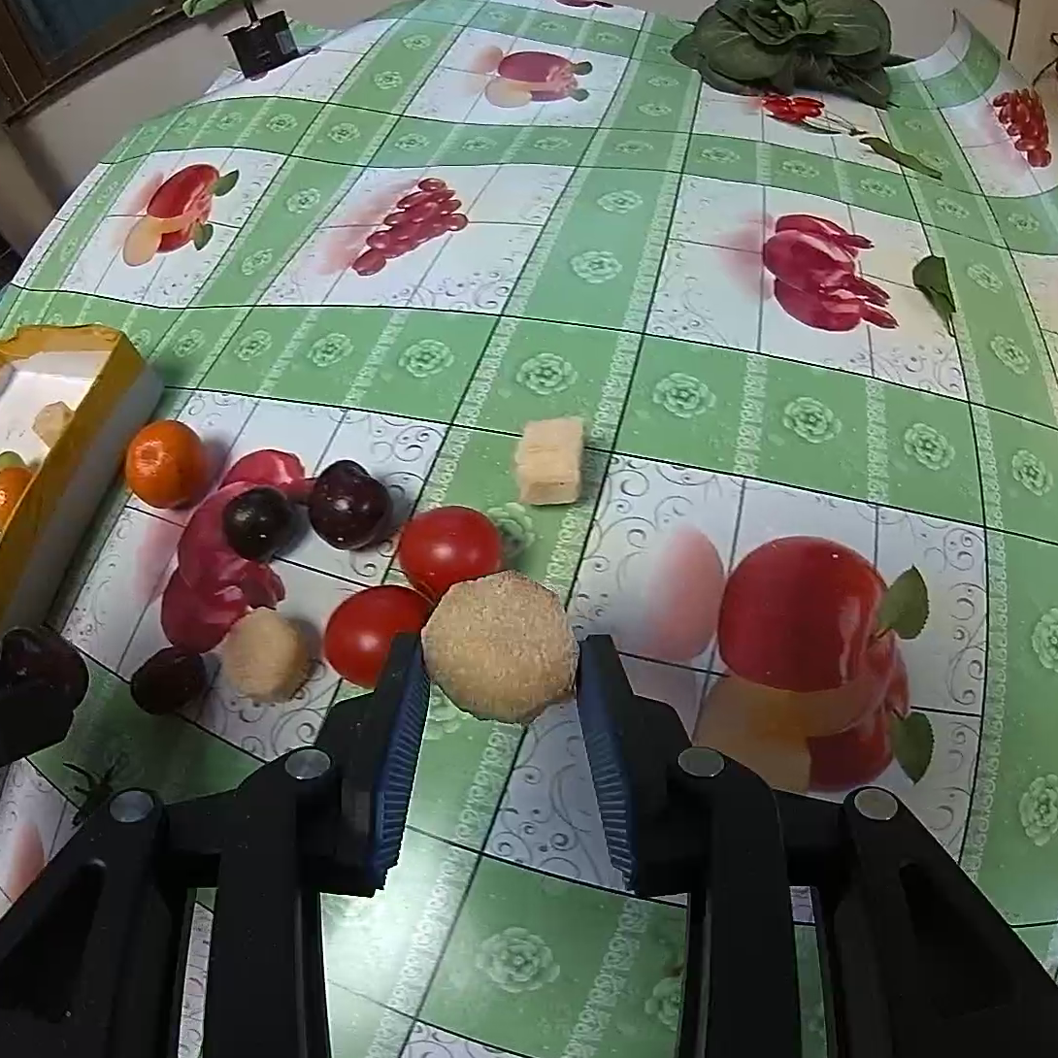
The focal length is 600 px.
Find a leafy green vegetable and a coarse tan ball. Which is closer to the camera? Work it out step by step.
Leafy green vegetable: pixel (789, 32), depth ~ 29.3 cm
Coarse tan ball: pixel (498, 644), depth ~ 11.4 cm
Compare the depths: 11.4 < 29.3
Closer: coarse tan ball
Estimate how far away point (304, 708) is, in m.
0.177
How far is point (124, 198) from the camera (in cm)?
34.8
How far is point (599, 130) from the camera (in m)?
0.330
